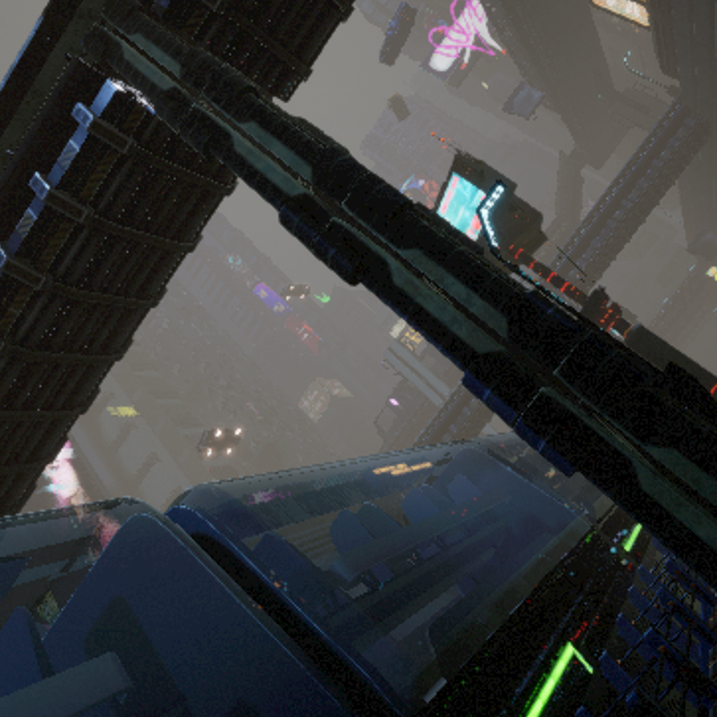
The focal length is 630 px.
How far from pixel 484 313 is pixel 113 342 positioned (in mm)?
8411

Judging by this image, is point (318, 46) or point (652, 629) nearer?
point (652, 629)

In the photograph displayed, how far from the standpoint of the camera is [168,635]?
5.39 m

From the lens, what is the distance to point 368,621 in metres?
7.42

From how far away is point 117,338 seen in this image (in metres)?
12.2

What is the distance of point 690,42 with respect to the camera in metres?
25.4

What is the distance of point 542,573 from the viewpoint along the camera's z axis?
35.9 ft

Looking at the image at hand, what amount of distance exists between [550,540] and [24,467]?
9743mm

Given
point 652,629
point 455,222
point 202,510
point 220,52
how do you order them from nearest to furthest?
point 652,629 → point 202,510 → point 220,52 → point 455,222

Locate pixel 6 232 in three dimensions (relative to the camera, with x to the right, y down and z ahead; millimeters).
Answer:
(-5852, -2172, 10333)

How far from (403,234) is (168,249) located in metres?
6.37

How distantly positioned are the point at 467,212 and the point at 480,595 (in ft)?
31.9

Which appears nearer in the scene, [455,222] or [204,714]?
[204,714]

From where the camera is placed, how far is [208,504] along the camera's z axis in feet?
272

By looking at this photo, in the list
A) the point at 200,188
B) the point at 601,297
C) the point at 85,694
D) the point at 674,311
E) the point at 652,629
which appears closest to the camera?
the point at 85,694

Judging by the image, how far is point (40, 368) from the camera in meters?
11.3

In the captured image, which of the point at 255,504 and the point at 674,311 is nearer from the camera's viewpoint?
the point at 255,504

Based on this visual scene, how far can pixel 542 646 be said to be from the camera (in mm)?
7169

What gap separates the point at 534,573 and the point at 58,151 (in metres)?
10.4

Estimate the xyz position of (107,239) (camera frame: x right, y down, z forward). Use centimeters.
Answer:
(-425, -208, 1053)

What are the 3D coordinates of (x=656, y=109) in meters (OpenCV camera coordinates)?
(24.31, -20.44, 48.61)

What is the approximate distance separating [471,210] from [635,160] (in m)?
23.8

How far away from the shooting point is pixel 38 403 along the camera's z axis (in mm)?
11919
